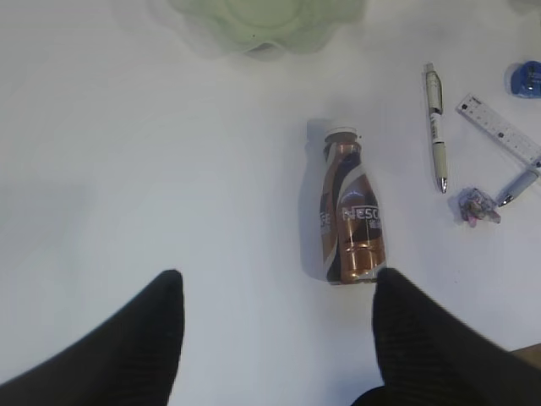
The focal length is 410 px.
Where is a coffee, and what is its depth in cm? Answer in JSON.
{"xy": [348, 216], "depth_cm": 38.4}
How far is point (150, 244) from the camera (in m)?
0.421
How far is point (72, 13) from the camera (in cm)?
46.5
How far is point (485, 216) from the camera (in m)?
0.447
